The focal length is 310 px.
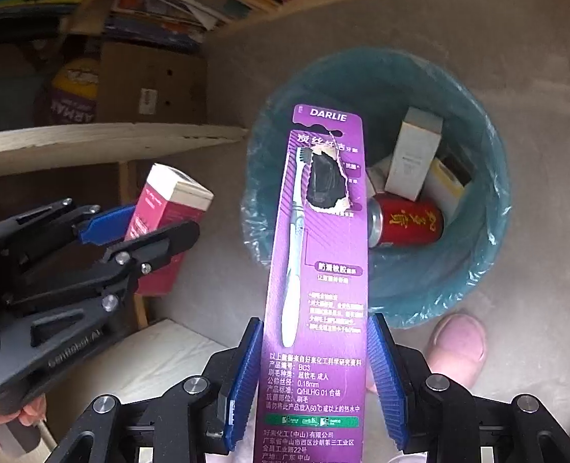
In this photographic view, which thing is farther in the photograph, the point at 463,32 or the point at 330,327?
the point at 463,32

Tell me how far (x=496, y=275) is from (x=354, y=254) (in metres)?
0.416

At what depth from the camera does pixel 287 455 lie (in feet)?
0.302

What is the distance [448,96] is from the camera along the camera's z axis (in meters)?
0.205

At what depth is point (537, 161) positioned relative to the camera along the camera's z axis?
0.346 m

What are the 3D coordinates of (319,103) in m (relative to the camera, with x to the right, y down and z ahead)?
(0.032, -0.129, 0.296)

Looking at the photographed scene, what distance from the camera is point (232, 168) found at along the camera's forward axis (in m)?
0.702

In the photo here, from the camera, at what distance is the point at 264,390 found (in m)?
0.103

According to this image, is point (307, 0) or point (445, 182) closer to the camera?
point (445, 182)

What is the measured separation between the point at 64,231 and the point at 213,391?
0.445ft

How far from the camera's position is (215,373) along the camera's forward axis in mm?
83

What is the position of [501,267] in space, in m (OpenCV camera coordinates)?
(0.338, 0.054, 0.404)

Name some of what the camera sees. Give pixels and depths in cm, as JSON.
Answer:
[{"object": "bin", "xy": [489, 233], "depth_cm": 19.3}, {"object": "red can", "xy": [406, 222], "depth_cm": 37.0}, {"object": "purple toothbrush package", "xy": [316, 248], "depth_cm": 13.0}]

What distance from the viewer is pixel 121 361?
2.410ft

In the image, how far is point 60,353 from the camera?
8.3cm

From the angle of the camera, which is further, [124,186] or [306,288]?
[124,186]

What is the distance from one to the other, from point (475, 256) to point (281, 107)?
0.709 ft

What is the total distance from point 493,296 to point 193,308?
779 millimetres
